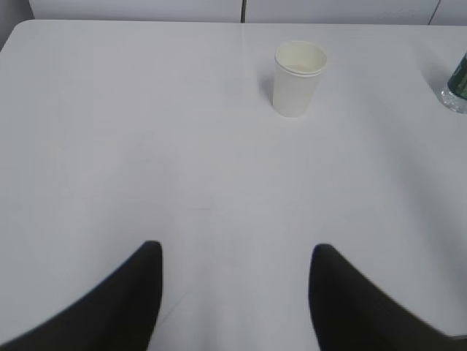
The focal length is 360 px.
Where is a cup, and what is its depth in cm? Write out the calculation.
Pixel: (300, 60)
Opposite edges: (278, 112), (307, 41)
Span in the image = √((307 - 278)² + (112 - 41)²) = 77 px
Real span ≈ 10.1 cm
Depth = focal length · real span / span in the image = 360 · 10.1 / 77 = 47.2 cm
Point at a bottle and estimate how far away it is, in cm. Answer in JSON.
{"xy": [454, 91], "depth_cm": 53.0}
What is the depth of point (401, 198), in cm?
43.0
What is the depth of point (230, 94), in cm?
53.8
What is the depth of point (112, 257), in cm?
36.6
